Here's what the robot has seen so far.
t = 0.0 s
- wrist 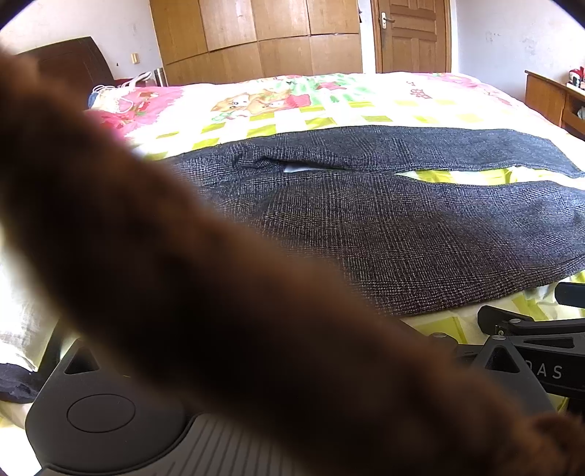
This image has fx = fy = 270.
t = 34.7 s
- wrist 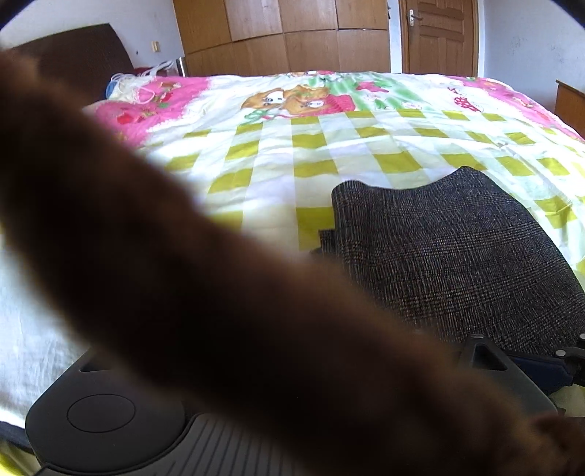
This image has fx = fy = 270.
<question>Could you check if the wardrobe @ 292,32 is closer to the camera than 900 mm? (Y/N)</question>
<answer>N</answer>
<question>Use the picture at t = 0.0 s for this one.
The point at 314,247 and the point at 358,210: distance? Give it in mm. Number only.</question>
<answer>61</answer>
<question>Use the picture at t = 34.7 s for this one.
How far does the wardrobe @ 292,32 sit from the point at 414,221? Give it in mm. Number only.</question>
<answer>2118</answer>
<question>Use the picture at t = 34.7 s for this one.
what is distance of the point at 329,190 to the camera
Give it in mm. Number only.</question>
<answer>296</answer>
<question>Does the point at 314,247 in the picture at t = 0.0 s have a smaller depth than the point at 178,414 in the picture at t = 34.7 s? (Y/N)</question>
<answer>N</answer>
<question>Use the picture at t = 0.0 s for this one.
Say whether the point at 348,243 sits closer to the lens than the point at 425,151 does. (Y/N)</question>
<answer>Y</answer>
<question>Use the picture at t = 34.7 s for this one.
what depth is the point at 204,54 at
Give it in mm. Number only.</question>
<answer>1690</answer>
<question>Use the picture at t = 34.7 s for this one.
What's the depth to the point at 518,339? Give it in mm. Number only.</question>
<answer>121</answer>
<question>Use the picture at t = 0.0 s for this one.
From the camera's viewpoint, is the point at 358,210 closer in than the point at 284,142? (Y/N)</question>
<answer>Y</answer>
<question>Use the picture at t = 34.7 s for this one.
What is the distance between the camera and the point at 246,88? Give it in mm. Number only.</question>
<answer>821</answer>
